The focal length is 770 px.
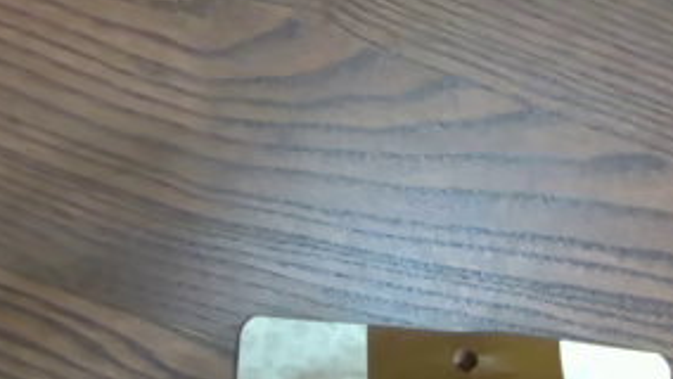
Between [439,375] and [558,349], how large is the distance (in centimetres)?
4.6

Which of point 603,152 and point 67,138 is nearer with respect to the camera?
point 67,138

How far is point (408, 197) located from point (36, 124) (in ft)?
0.446

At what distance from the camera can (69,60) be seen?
0.884ft

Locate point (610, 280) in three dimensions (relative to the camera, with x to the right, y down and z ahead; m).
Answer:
(0.099, 0.033, 0.292)

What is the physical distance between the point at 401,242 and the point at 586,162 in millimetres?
77

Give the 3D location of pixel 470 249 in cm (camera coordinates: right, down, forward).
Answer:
(4.7, 2.2, 28.5)

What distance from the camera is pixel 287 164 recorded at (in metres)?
0.278

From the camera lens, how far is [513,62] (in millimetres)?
297

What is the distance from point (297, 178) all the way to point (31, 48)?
0.107m

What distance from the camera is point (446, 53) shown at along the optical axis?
11.54 inches

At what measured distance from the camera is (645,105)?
0.303 metres

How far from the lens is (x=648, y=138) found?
0.989ft

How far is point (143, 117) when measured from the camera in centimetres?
27.1

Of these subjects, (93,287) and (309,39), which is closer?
(93,287)

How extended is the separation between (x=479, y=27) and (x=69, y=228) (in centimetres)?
16.8

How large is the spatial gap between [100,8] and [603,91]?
18.9 centimetres

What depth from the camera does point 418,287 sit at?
280 millimetres

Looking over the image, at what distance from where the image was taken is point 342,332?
270mm

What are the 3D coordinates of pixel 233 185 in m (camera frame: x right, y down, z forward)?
(-0.037, -0.001, 0.273)

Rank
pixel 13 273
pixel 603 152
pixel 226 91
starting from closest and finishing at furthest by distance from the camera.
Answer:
pixel 13 273
pixel 226 91
pixel 603 152

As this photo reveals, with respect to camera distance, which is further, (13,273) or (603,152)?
(603,152)

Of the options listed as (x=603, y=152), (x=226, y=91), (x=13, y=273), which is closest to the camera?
(x=13, y=273)
